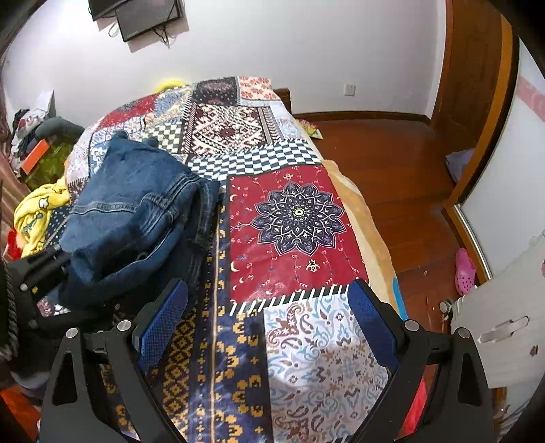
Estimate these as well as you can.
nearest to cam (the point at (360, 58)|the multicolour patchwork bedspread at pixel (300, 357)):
the multicolour patchwork bedspread at pixel (300, 357)
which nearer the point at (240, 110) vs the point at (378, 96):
the point at (240, 110)
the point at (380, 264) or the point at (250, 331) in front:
the point at (250, 331)
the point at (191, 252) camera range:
24.4 centimeters
